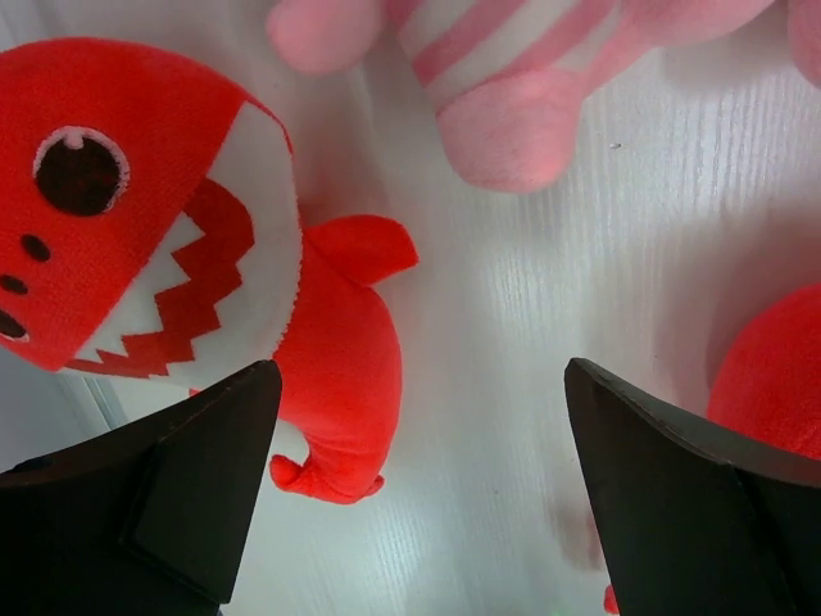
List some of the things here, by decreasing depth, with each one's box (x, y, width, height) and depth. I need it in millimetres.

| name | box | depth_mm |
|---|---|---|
| red plush toy | [707, 285, 114, 174] | 174 |
| pink striped plush toy | [268, 0, 553, 193] | 141 |
| red shark plush toy | [0, 38, 417, 465] | 137 |

